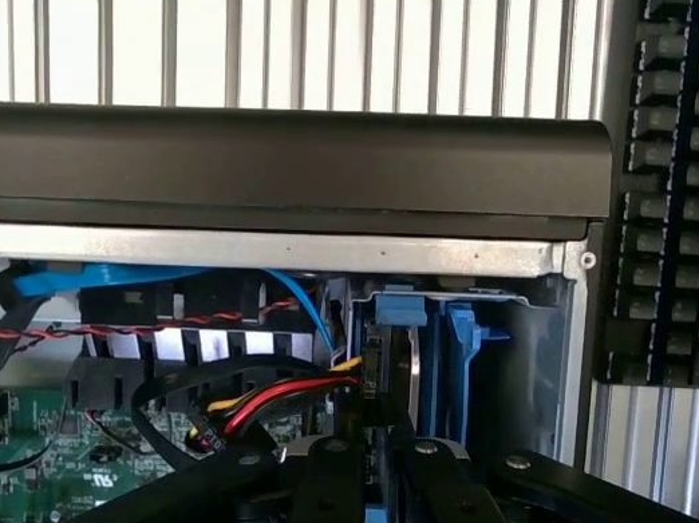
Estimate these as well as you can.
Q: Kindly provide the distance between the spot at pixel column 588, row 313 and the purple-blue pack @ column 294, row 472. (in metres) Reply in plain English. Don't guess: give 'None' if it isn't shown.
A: None
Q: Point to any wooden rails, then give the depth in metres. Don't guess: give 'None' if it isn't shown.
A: None
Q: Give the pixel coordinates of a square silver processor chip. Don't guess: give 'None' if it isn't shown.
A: None
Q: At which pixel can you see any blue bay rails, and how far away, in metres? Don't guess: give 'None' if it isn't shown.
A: column 457, row 353, 0.208 m
